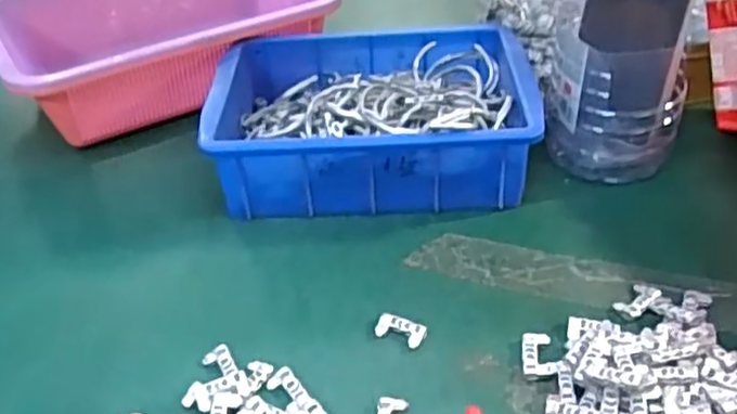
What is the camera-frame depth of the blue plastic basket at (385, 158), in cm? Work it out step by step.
Edges: (198, 129), (543, 116)
Physical size parallel to the image plane ~ 28.0 cm
Size in the image = sqrt((543 - 198)**2 + (129 - 116)**2) = 345 px
Focal length ~ 710 px
Distance from the camera = focal length * physical size / size in the image = 710 * 28.0 / 345 = 57.6 cm
